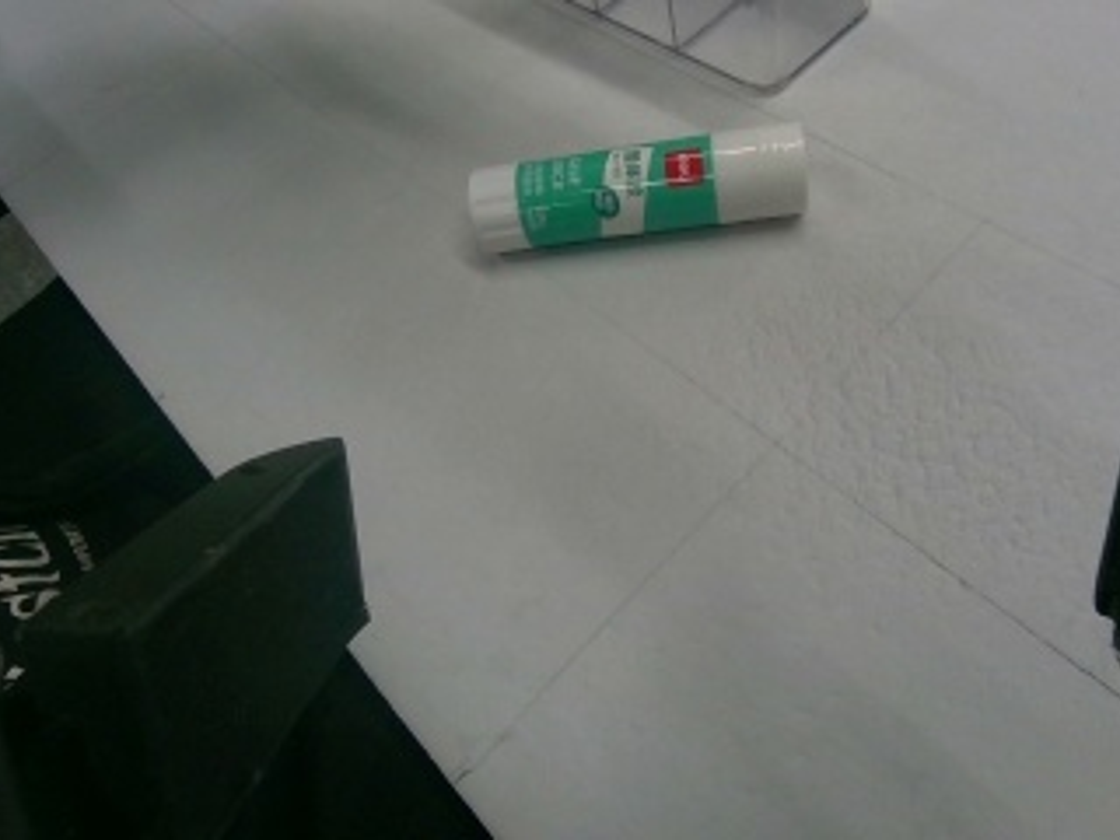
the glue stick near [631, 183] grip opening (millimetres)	23
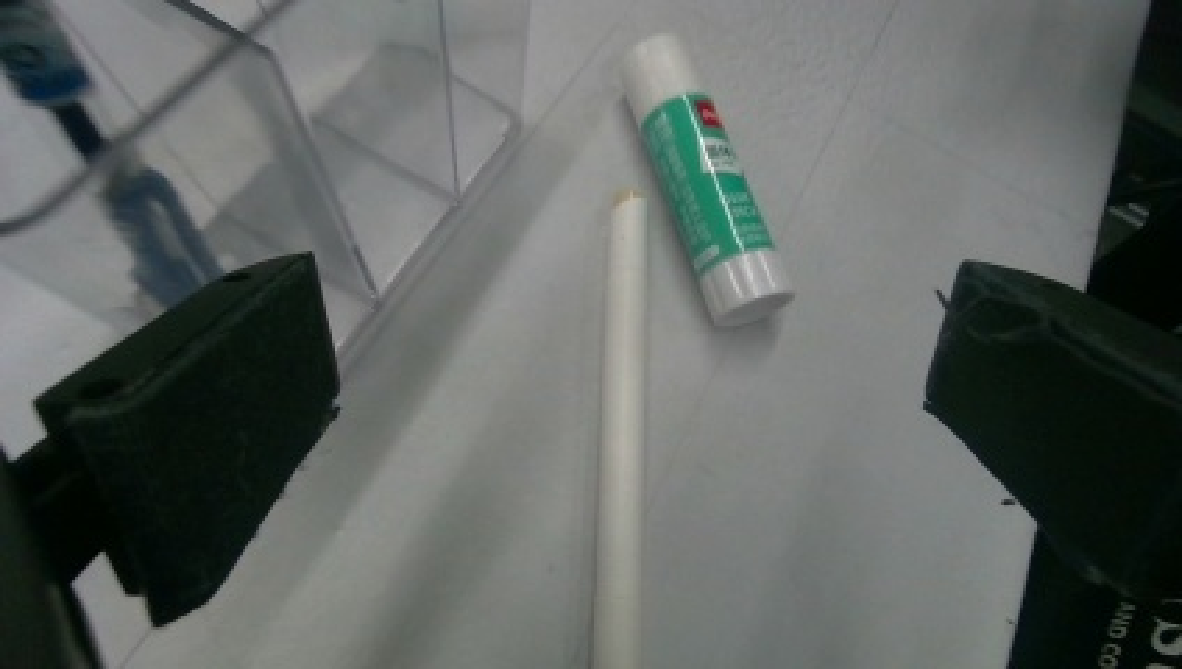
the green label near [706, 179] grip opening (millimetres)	23
